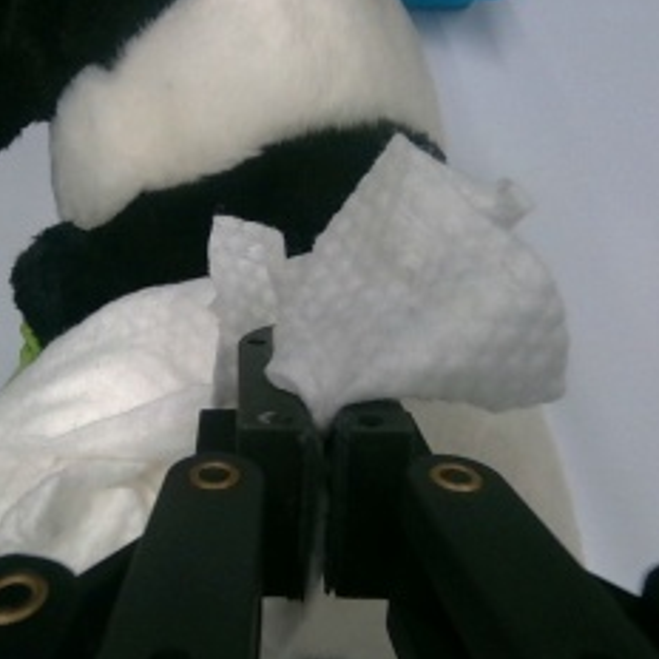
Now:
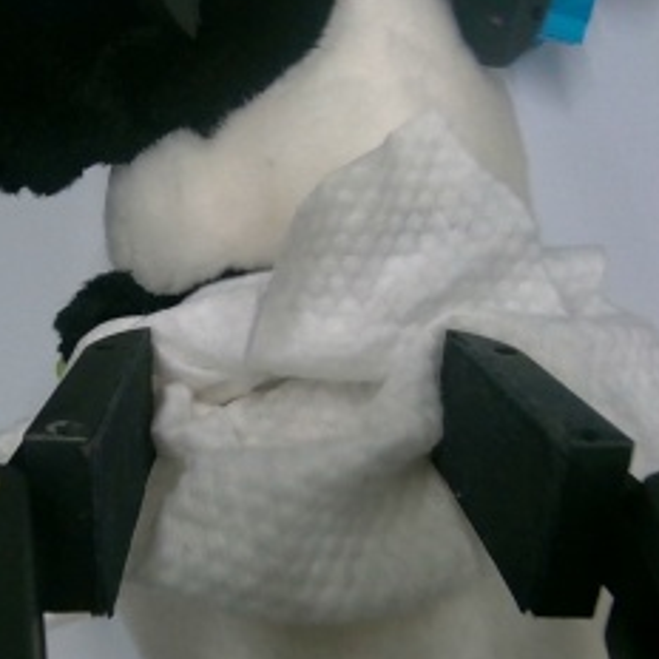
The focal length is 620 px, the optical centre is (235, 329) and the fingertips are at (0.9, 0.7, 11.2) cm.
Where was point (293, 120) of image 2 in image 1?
[185, 44]
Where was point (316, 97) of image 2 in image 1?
[203, 21]
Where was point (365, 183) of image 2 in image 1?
[253, 97]
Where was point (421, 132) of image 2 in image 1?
[302, 47]
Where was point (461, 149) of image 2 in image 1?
[347, 60]
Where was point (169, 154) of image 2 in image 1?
[81, 91]
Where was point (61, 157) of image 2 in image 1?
out of view
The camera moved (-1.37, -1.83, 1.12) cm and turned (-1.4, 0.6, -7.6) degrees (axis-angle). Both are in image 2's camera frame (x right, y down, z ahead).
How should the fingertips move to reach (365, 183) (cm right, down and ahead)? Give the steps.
In image 1: (253, 97)
Lens distortion: small
Corrected for the turn = (253, 97) rotated by (1.4, -0.6, 7.6) degrees = (278, 84)
Disparity in y = 84 - 183 = -99 px
Pixels from centre = 84 - 329 = -245 px
Depth = (focal length * move down - pixels from centre * move ahead) / disparity = (620 * (-1.83) - (-245) * 1.12) / (-99) = (-1134.6 - (-274.4)) / (-99) = -860.2 / (-99) = 8.7 cm
Right of the camera = (x - centre x) * depth / focal length = (365 - 235) * 8.7 / 620 = 1.8 cm
Down from the camera = (y - centre y) * depth / focal length = (183 - 329) * 8.7 / 620 = -2.0 cm
Offset = (right, down, depth) - fingertips = (1.8, -2.0, 8.7) - (0.9, 0.7, 11.2) = (0.9, -2.7, -2.5) cm
If I closed now, would that point be between the fingertips? no
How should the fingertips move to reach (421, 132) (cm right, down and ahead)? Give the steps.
In image 1: (302, 47)
Lens distortion: small
Corrected for the turn = (302, 47) rotated by (1.4, -0.6, 7.6) degrees = (334, 40)
Disparity in y = 40 - 132 = -92 px
Pixels from centre = 40 - 329 = -289 px
Depth = (focal length * move down - pixels from centre * move ahead) / disparity = (620 * (-1.83) - (-289) * 1.12) / (-92) = (-1134.6 - (-323.68)) / (-92) = -810.92 / (-92) = 8.8 cm
Right of the camera = (x - centre x) * depth / focal length = (421 - 235) * 8.8 / 620 = 2.6 cm
Down from the camera = (y - centre y) * depth / focal length = (132 - 329) * 8.8 / 620 = -2.8 cm
Offset = (right, down, depth) - fingertips = (2.6, -2.8, 8.8) - (0.9, 0.7, 11.2) = (1.7, -3.5, -2.4) cm
If I closed now, would that point be between the fingertips? no
